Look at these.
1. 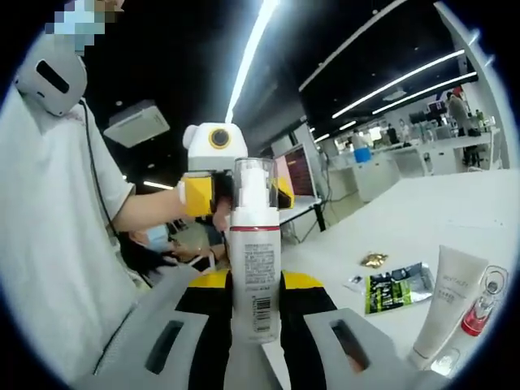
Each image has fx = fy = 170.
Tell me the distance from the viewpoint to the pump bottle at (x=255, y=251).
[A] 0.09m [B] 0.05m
A
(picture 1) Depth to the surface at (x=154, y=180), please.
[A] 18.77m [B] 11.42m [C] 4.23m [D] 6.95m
C
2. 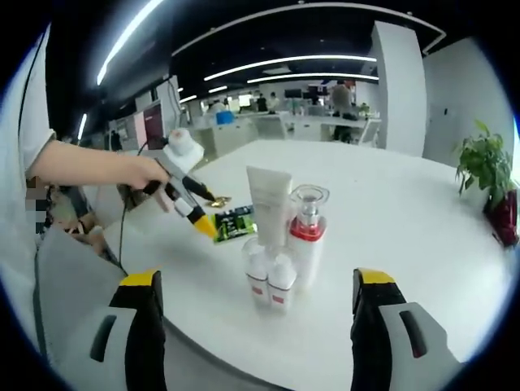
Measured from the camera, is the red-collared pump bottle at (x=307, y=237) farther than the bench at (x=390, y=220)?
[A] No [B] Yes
A
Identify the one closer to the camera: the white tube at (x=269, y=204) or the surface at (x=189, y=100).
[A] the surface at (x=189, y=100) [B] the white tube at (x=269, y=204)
B
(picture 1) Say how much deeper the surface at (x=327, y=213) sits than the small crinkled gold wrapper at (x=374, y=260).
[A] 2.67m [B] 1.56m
A
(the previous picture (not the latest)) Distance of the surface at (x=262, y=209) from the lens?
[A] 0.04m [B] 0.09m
B
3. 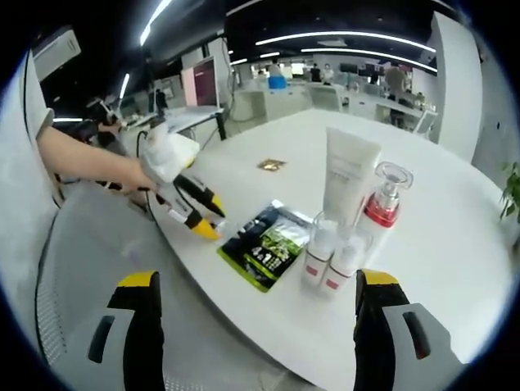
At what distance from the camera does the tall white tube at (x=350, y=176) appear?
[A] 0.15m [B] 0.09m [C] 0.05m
A
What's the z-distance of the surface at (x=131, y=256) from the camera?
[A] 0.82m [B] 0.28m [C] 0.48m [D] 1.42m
B
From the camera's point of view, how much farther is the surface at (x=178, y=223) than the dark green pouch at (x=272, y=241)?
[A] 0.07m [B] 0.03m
A
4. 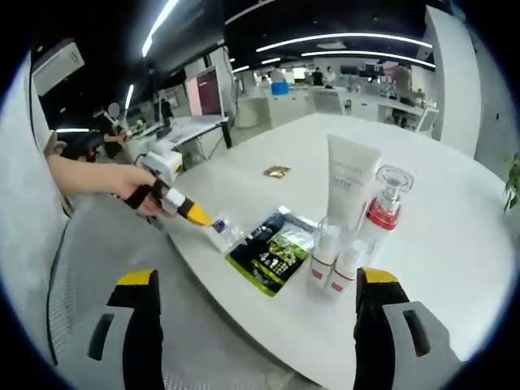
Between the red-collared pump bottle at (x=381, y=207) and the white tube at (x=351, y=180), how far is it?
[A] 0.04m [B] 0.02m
A
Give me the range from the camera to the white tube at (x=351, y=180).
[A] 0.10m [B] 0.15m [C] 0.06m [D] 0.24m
B
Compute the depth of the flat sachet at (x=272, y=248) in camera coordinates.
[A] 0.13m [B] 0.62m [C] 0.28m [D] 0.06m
C
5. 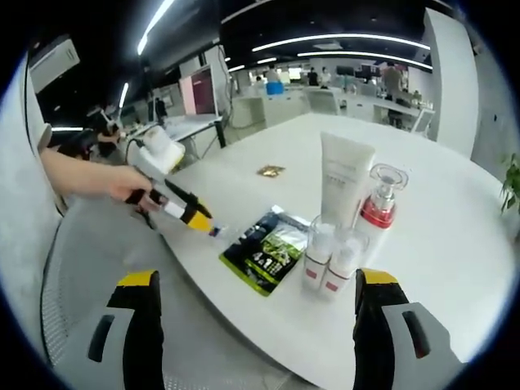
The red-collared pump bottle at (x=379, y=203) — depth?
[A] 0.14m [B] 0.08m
A
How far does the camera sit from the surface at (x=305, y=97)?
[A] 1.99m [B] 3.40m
A
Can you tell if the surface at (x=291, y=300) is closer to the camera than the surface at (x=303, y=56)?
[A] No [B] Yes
B
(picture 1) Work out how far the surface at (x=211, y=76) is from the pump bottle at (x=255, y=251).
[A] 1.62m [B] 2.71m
B
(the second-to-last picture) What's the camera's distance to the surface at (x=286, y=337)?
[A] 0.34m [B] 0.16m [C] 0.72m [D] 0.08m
B
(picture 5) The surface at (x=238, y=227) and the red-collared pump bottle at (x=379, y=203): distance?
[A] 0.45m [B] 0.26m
B
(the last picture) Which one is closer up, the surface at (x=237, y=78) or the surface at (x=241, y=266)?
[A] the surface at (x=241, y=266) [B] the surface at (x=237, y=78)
A
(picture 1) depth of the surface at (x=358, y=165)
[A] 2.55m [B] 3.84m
A
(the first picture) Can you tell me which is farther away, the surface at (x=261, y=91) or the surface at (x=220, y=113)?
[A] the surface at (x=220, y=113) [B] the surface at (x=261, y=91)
A
